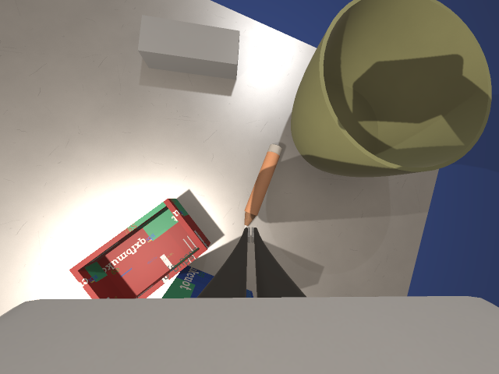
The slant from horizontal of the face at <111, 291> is 90°.
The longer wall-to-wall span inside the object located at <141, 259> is 3.5 in.
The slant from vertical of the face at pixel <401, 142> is 9°.
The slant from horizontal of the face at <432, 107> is 86°.
